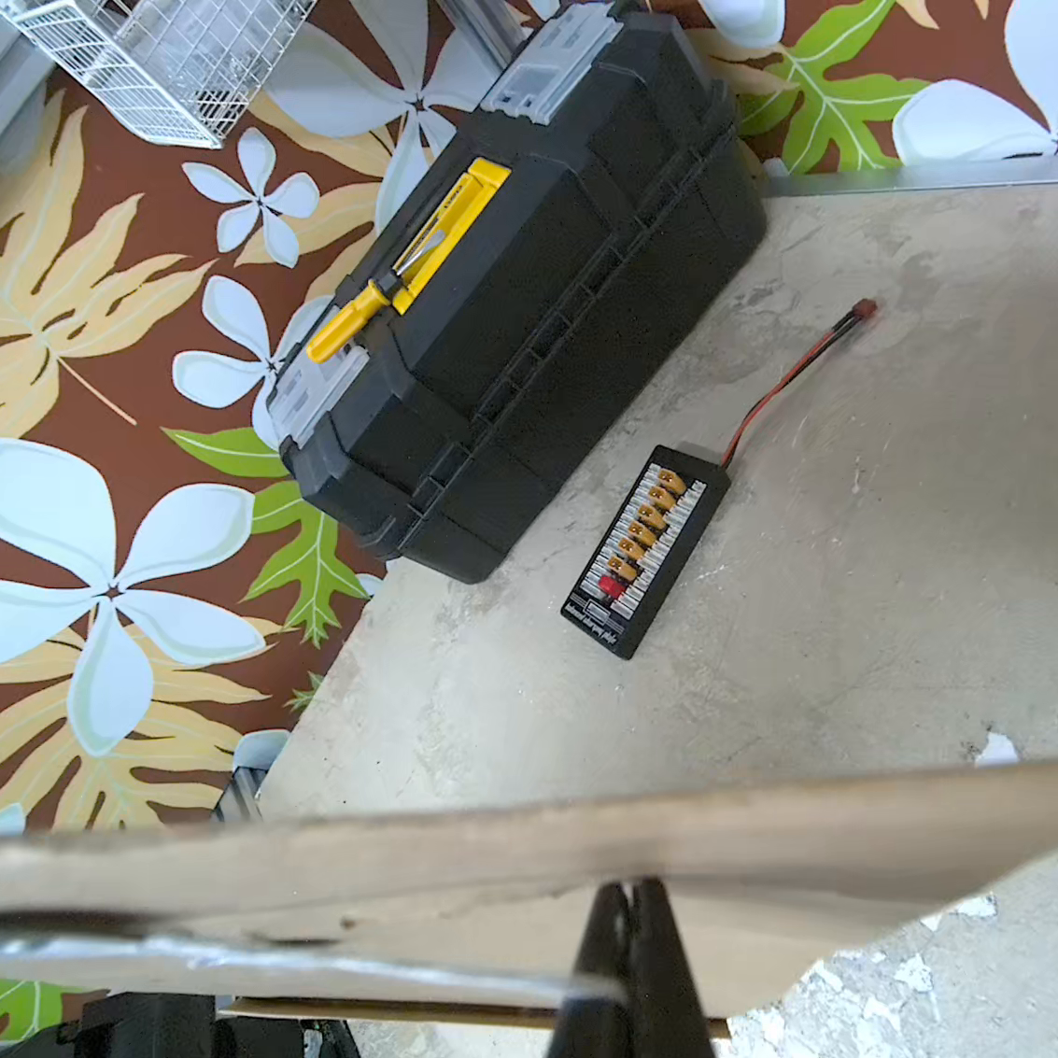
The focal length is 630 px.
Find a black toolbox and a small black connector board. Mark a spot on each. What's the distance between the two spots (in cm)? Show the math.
Black toolbox: at (581, 277), depth ~ 45.1 cm
Small black connector board: at (680, 487), depth ~ 45.4 cm
Gap in the image plane ~ 15.7 cm
Depth gap = 45.4 - 45.1 = 0.3 cm
Distance = sqrt(gap in the image plane**2 + depth gap**2) = sqrt(15.7**2 + 0.3**2) = 15.7 cm
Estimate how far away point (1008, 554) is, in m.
0.33
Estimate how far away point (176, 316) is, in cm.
52.5
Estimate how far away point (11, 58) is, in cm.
40.7
